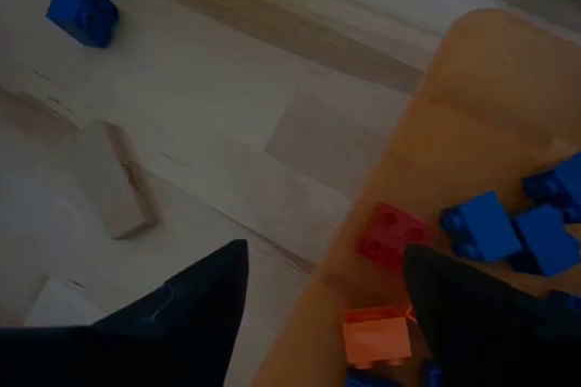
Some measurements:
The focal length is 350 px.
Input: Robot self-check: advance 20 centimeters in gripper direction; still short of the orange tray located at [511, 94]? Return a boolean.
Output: False
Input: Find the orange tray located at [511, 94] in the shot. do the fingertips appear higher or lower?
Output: Lower
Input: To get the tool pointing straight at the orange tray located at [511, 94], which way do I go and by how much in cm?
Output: 11.6 to the right, 3.7 up
